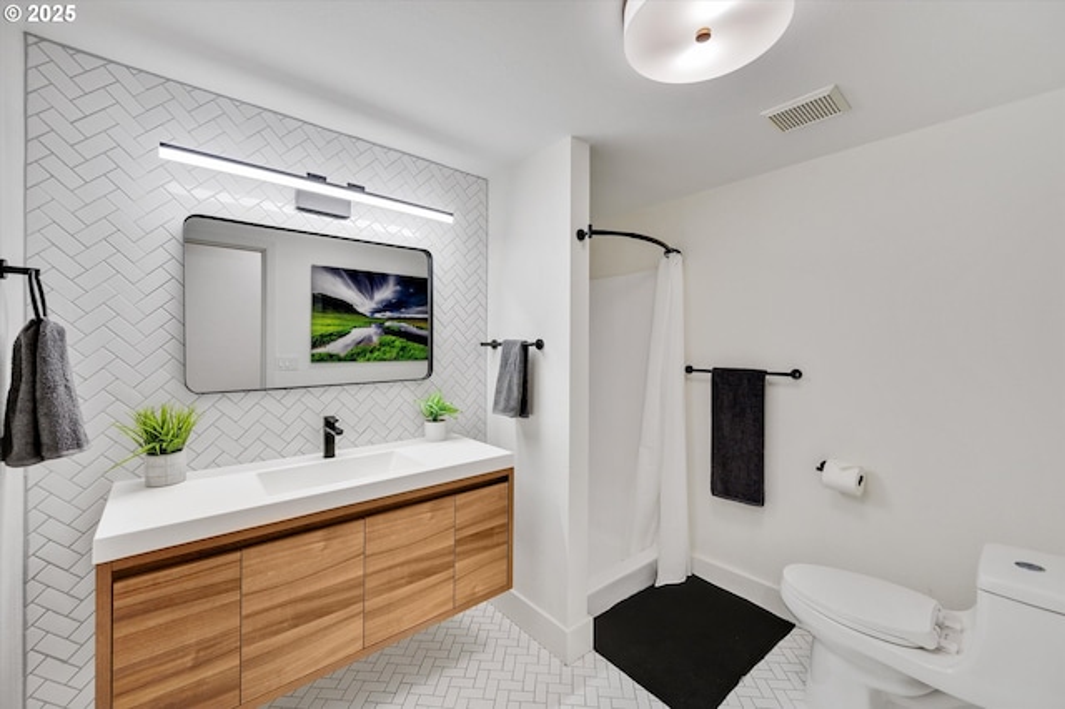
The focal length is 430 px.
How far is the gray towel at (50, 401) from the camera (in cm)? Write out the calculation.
Opposite edges: (30, 319), (59, 459)
Actual size ~ 37.8 cm
Size in the image = sqrt((59 - 30)**2 + (459 - 319)**2) = 143 px
Depth = focal length * actual size / size in the image = 430 * 37.8 / 143 = 113.7 cm
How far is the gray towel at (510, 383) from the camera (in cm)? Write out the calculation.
Opposite edges: (511, 339), (509, 417)
Actual size ~ 38.5 cm
Size in the image = sqrt((511 - 509)**2 + (417 - 339)**2) = 78 px
Depth = focal length * actual size / size in the image = 430 * 38.5 / 78 = 212.2 cm
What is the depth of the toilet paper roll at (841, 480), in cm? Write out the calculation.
Opposite edges: (817, 469), (865, 482)
Actual size ~ 22.8 cm
Size in the image = sqrt((865 - 817)**2 + (482 - 469)**2) = 50 px
Depth = focal length * actual size / size in the image = 430 * 22.8 / 50 = 196.1 cm
